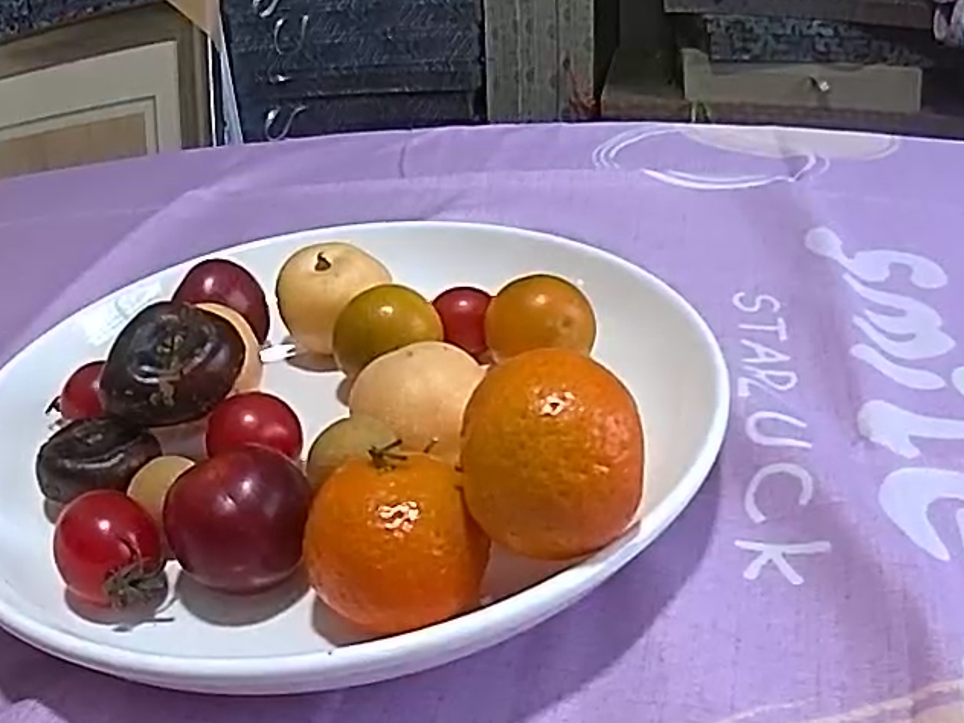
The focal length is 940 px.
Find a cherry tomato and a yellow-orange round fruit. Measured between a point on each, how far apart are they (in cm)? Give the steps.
Cherry tomato: pixel (112, 555), depth ≈ 24.1 cm
Yellow-orange round fruit: pixel (552, 426), depth ≈ 20.3 cm
Offset across the image ≈ 11.7 cm
Depth offset = 24.1 - 20.3 = 3.8 cm
Distance = sqrt(offset across the image^2 + depth offset^2) = sqrt(11.7^2 + 3.8^2) = 12.3 cm
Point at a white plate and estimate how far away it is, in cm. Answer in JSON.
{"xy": [9, 528], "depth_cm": 28.1}
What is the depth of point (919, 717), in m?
0.202
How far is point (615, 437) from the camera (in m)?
0.202
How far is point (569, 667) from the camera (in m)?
0.236
